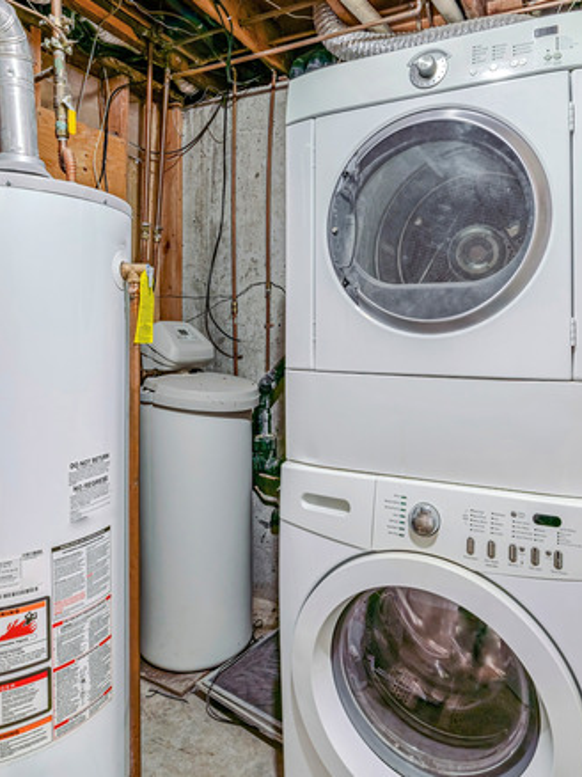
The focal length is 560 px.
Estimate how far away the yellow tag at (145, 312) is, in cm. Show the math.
Endpoints: (147, 271), (143, 345)
True span ≈ 16.0 cm
Span in the image = √((147 − 143)² + (345 − 271)²) = 74 px
Distance from the camera = focal length × true span ÷ span in the image = 560 × 16.0 ÷ 74 = 121.1 cm
